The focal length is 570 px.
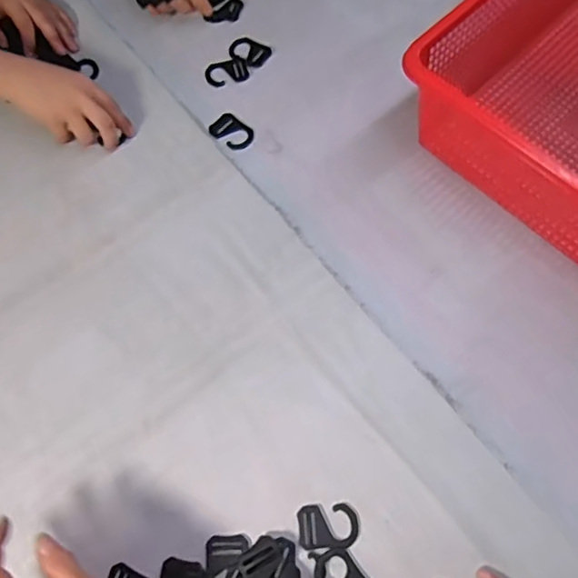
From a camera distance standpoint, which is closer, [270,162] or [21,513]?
[21,513]

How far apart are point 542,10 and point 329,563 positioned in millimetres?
614

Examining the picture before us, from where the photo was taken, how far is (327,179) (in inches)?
24.06

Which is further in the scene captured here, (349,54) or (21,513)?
(349,54)

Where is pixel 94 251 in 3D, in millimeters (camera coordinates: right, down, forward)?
(-200, -39, 588)

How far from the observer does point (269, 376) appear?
0.532 meters

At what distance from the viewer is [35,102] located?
0.581 m

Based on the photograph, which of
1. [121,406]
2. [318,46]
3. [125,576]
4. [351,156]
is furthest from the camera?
[318,46]

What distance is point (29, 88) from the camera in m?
0.579

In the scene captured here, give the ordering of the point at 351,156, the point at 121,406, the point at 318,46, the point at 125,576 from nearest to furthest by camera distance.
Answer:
the point at 125,576 → the point at 121,406 → the point at 351,156 → the point at 318,46

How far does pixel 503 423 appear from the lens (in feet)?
1.705

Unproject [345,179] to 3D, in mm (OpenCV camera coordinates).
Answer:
(60, -117, 610)

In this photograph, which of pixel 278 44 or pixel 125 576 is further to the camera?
pixel 278 44

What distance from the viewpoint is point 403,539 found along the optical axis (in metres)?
0.482

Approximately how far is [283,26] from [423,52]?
0.243 meters

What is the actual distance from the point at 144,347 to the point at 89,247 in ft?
0.417

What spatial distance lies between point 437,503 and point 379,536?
0.187 ft

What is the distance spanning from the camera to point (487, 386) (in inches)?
20.90

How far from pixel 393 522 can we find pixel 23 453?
0.330 m

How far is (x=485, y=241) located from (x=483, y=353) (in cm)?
12.0

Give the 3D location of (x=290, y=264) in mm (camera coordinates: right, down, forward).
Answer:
(1, -24, 574)

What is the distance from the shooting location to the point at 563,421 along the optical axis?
0.518m

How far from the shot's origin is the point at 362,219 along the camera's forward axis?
1.934 feet
